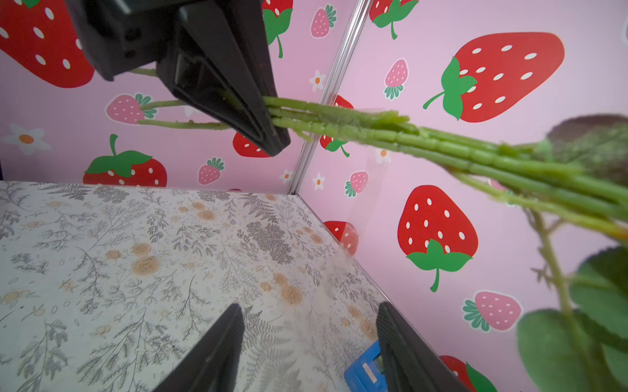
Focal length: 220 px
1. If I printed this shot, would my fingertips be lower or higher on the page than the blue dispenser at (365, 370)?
higher
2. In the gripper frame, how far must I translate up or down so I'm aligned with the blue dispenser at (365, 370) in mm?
down 284
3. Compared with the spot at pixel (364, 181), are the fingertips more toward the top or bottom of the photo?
bottom
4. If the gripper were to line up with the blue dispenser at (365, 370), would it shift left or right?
right
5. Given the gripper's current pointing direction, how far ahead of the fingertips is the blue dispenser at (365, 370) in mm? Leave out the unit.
122
